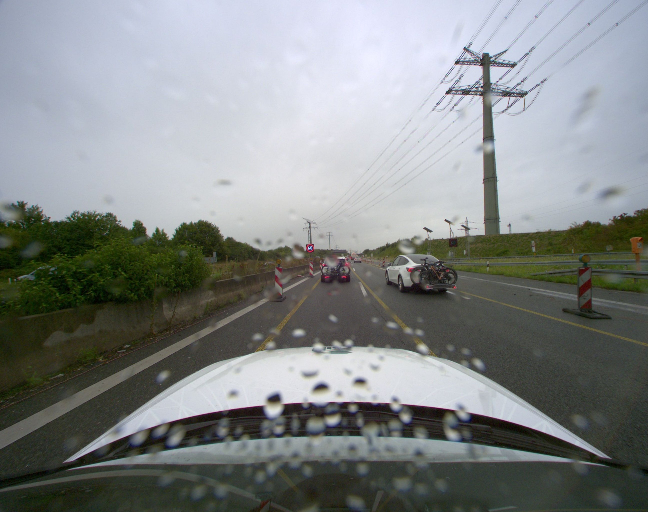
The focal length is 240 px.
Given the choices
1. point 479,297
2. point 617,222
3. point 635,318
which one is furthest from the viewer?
point 617,222

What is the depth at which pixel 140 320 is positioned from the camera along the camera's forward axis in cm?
475

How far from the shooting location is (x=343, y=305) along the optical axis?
7477 millimetres

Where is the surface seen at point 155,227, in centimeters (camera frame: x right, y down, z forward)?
(-4249, -658, 5952)

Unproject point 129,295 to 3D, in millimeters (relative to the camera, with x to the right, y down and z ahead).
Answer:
(-3659, 741, 4448)

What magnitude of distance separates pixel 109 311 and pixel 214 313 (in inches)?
105

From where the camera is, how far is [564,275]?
43.0 feet

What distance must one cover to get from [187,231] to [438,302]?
6458 cm

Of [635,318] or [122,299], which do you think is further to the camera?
[635,318]

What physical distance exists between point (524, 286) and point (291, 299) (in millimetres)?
10562

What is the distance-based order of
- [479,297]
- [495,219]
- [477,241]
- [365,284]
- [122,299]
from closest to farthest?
1. [122,299]
2. [479,297]
3. [365,284]
4. [477,241]
5. [495,219]

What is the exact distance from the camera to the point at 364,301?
819 centimetres

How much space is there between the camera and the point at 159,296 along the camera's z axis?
5.03 meters

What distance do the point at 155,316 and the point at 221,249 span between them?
66741mm

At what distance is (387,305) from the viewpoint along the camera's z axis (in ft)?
24.7

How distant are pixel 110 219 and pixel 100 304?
63.3 m

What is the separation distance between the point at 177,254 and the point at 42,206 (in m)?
2.71

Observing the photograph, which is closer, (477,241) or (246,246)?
(477,241)

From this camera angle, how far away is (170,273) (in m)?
5.32

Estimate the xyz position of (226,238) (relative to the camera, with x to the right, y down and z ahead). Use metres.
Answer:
(-30.65, -4.68, 73.04)

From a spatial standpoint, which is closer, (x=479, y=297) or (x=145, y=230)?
(x=479, y=297)

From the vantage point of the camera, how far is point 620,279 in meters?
10.8

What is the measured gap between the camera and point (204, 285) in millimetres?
6969
